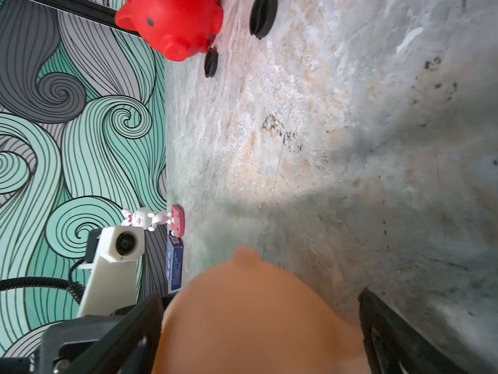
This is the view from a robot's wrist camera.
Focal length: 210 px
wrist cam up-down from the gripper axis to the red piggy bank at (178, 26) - 13.2 centimeters up
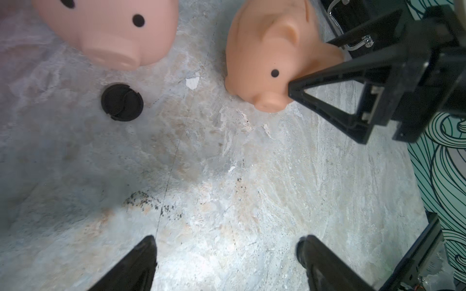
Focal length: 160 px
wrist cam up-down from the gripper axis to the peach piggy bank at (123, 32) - 10.4 centimeters up
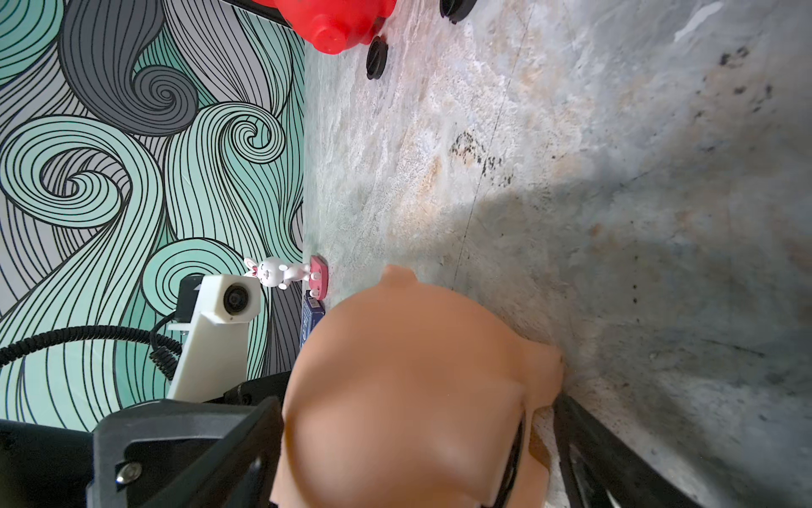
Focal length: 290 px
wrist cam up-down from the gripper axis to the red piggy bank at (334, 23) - 14.1 centimeters up
